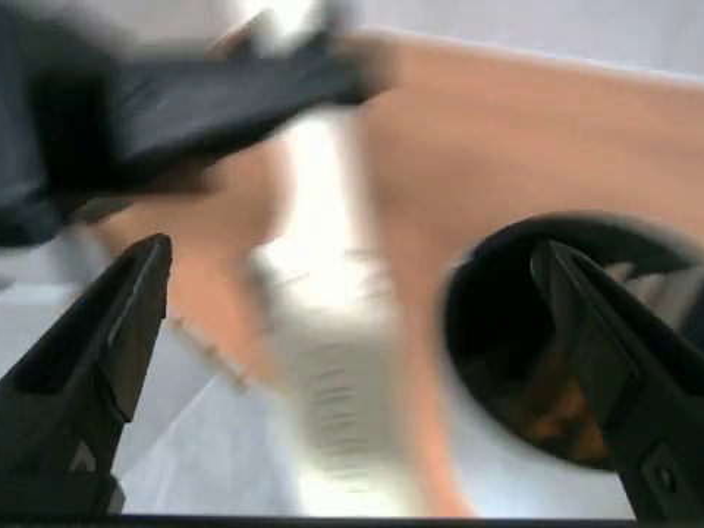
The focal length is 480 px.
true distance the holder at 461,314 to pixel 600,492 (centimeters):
9.5
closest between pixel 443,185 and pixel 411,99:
pixel 443,185
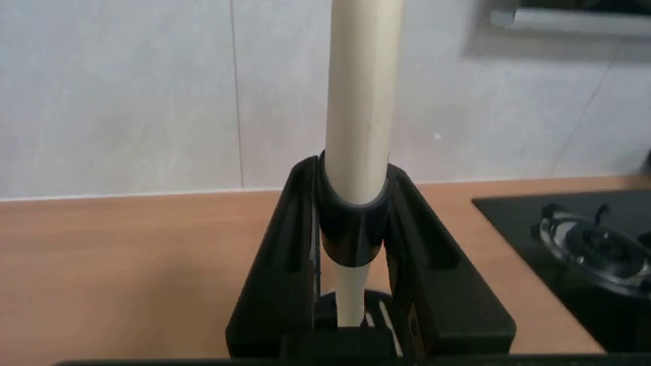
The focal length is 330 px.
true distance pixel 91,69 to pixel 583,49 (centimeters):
86.1
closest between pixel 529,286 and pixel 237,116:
pixel 529,286
